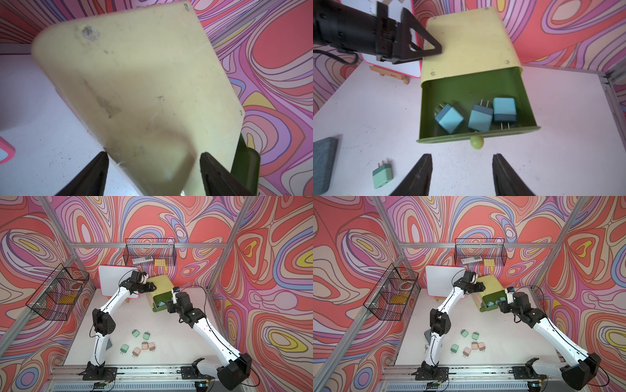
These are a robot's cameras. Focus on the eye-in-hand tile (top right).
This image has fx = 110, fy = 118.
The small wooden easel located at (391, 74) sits 0.465 meters from the camera.
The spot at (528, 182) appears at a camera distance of 0.294 meters.
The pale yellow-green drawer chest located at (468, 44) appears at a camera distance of 0.233 meters.
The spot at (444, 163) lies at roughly 0.332 meters from the camera.
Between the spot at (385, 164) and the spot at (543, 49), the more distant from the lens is the spot at (543, 49).
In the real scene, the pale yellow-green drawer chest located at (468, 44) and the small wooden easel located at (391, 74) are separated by 0.396 meters, point to point.
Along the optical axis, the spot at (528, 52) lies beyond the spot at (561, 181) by 0.176 meters.
